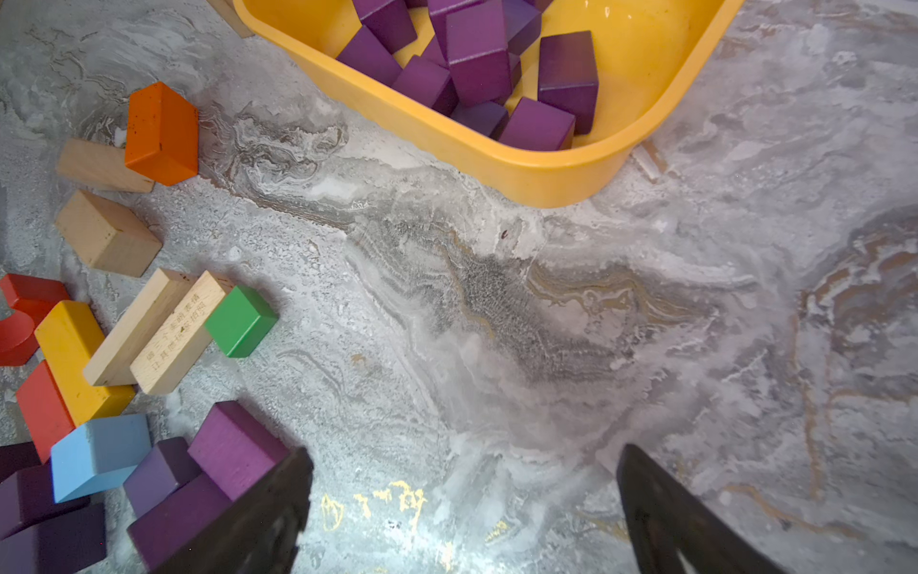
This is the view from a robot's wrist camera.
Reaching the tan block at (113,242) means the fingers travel 23 cm to the left, 1 cm up and 14 cm forward.
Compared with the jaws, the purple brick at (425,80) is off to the left.
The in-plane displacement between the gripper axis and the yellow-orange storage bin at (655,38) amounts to 11 cm to the right and 12 cm up.
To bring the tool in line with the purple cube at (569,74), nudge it right.
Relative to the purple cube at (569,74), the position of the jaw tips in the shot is lower.
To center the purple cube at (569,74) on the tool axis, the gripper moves 6 cm to the right and 10 cm up.
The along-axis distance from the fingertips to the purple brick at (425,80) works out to 14 cm.
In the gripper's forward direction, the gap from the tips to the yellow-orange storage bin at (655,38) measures 16 cm.
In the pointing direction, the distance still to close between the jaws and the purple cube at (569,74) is 13 cm.
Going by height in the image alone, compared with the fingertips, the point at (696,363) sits higher.
